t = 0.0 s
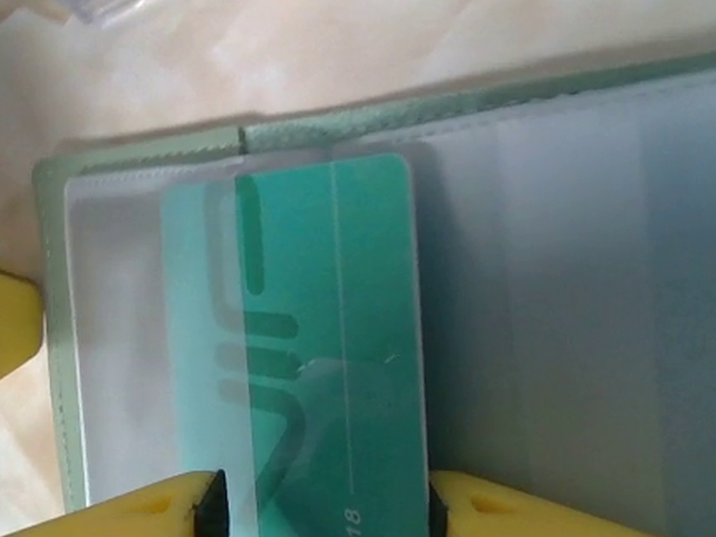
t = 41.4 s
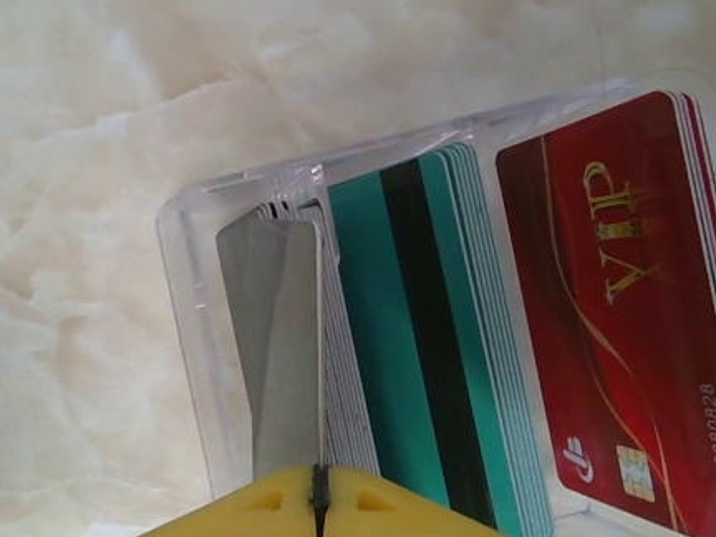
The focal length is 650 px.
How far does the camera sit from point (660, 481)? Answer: Close to 13.0 cm.
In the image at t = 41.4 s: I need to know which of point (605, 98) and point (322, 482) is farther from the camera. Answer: Point (605, 98) is the more distant one.
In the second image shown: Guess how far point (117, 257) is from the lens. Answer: About 19.5 cm from the camera.
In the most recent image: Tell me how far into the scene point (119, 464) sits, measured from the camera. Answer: Point (119, 464) sits about 19.6 cm away.
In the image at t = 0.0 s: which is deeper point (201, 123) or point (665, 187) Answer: Point (201, 123), it's more distant.
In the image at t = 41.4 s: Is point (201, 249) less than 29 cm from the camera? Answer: yes
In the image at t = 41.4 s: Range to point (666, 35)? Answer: The depth is 19.7 cm.
